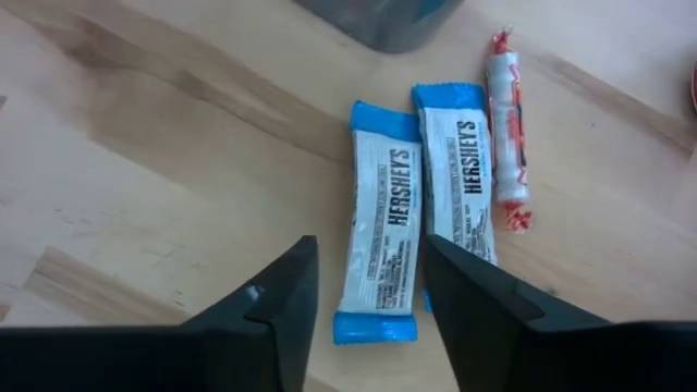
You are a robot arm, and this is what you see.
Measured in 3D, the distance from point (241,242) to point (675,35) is 22.1 cm.
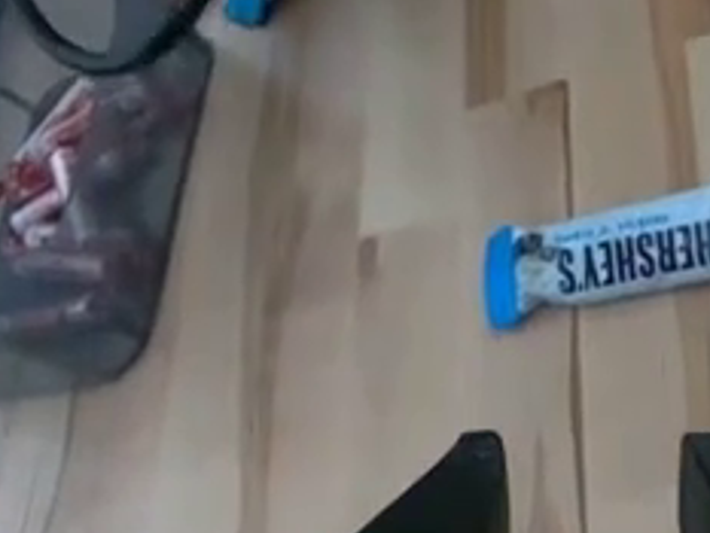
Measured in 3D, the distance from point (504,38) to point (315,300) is 12.4 cm.
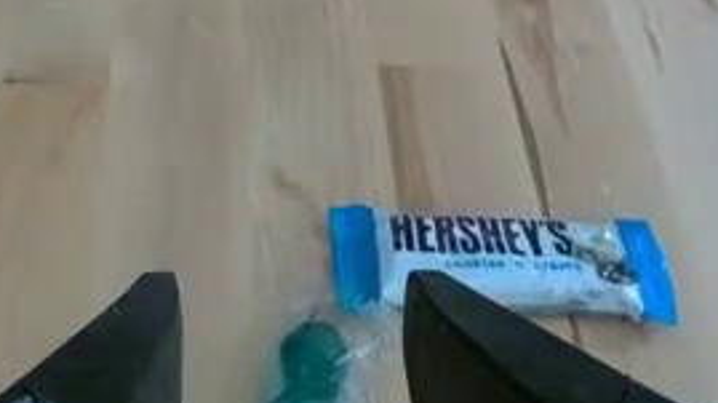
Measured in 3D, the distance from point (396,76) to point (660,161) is 8.7 cm.
